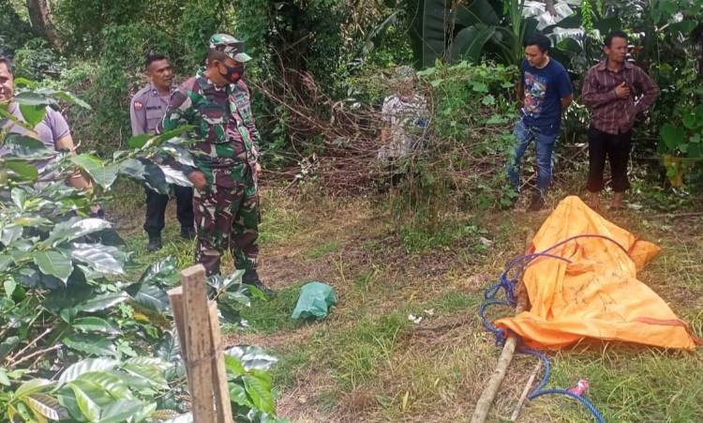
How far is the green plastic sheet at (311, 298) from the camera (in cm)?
419.1
